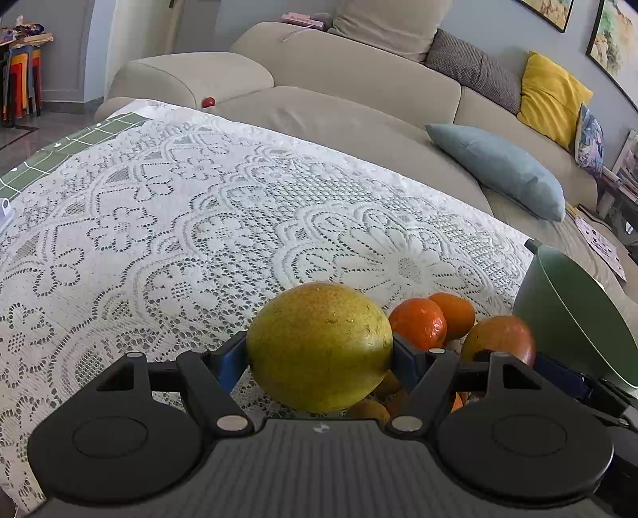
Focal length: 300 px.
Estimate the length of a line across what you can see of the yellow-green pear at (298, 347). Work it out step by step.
True size ≈ 6.2 cm
Edge pixels: (247, 347), (392, 347)
Apparent size = 392 - 247 = 145 px
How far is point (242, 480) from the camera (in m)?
0.04
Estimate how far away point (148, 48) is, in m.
1.72
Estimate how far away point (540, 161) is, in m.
1.04
